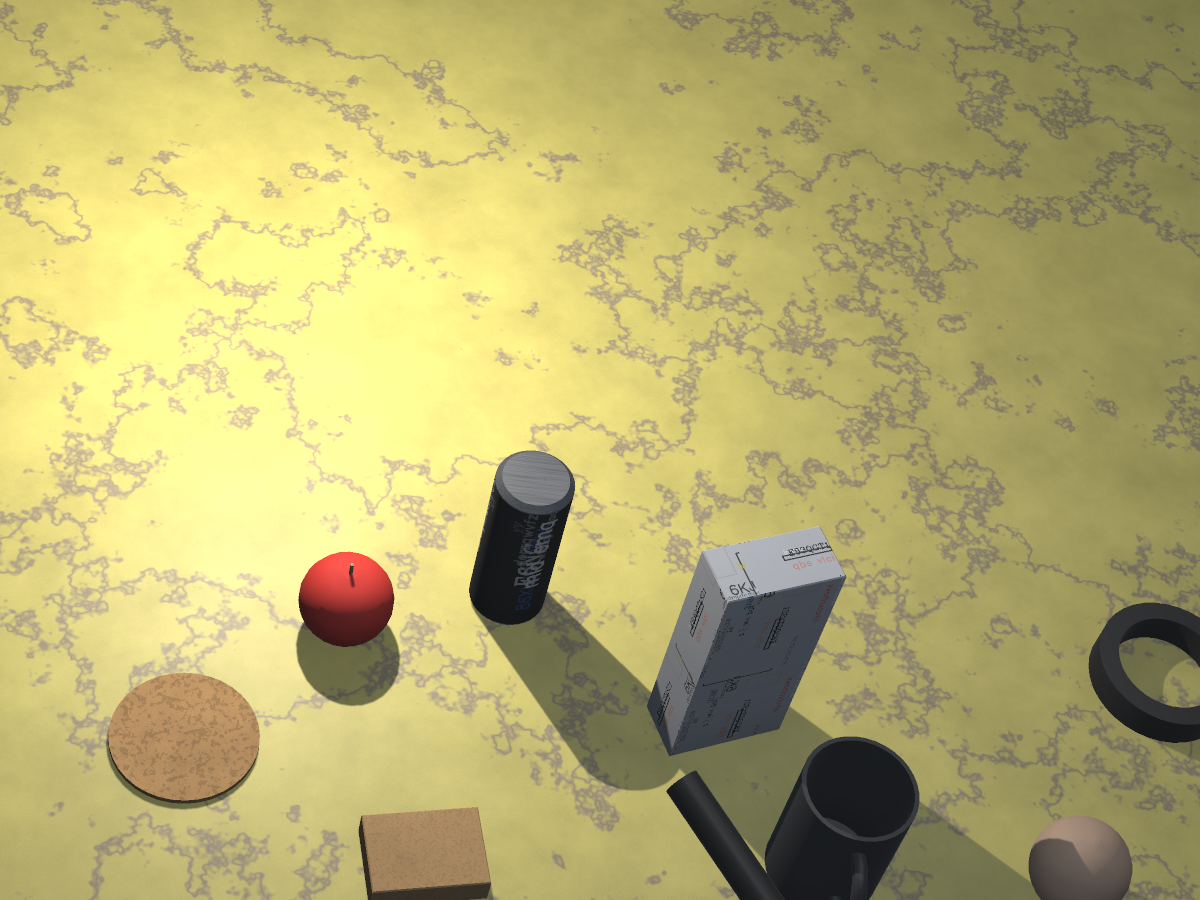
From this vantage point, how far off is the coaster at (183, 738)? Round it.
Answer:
About 1.5 metres.
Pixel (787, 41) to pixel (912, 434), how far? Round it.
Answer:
About 0.4 metres.
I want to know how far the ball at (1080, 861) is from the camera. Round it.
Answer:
About 1.5 metres.
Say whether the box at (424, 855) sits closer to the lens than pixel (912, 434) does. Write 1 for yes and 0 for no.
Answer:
1
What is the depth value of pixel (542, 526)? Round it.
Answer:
About 1.5 metres.
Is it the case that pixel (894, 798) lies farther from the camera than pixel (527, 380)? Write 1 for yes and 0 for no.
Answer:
0
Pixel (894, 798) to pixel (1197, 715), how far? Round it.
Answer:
About 0.3 metres.
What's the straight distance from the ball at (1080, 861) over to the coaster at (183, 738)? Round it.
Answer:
About 0.6 metres.
